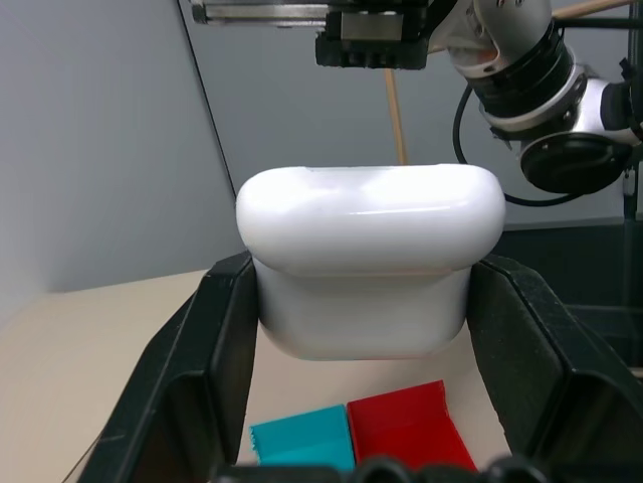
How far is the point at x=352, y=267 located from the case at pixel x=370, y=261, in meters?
0.004 m
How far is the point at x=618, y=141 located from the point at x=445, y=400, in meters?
0.215 m
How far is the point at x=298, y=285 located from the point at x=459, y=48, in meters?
0.209 m
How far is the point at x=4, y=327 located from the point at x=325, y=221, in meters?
0.803 m
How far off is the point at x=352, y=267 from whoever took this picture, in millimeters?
76 mm
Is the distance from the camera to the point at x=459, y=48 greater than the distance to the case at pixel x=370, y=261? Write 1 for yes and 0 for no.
1
